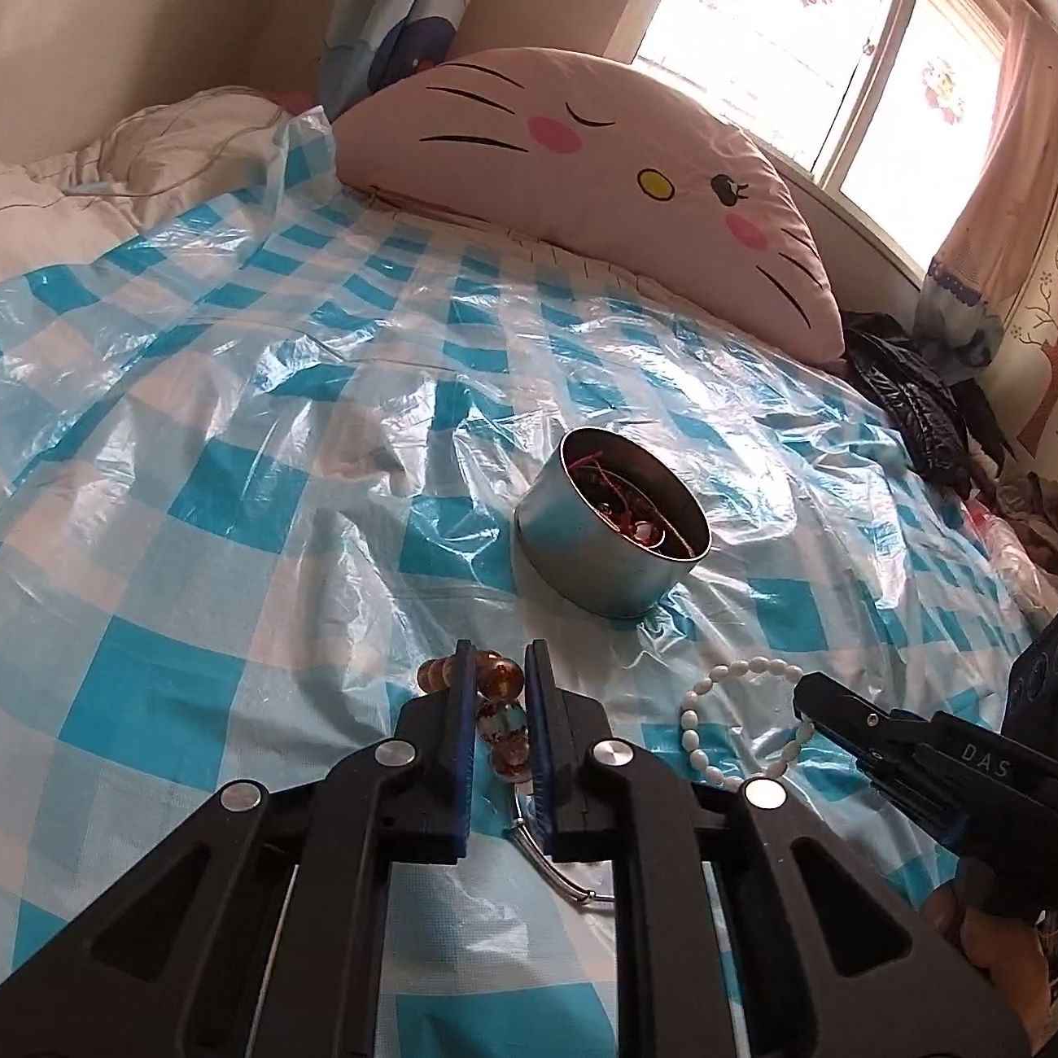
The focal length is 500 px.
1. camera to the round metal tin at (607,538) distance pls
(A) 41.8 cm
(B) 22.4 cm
B
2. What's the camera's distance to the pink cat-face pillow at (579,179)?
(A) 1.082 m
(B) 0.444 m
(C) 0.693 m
C
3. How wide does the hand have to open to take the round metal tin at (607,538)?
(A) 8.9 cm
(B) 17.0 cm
A
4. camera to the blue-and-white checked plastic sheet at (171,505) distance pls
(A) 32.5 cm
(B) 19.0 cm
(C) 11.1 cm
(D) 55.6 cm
B
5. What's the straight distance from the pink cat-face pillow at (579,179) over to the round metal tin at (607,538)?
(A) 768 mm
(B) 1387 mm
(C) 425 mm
A
